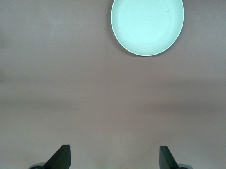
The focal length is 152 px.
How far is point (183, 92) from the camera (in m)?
0.569
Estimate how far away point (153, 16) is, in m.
0.486
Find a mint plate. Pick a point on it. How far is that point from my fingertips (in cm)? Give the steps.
Where the fingertips would meet: pixel (116, 149), depth ~ 16.4 cm
Mint plate: pixel (147, 25), depth ~ 49.4 cm
Ahead = object depth - fingertip depth = 49.4 - 16.4 = 33.0 cm
Right of the fingertips ~ 8.0 cm
Down from the fingertips ~ -28.6 cm
Distance = sqrt(ahead**2 + right**2 + down**2) = sqrt(33.0**2 + 8.0**2 + (-28.6)**2) = 44.4 cm
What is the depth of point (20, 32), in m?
0.499
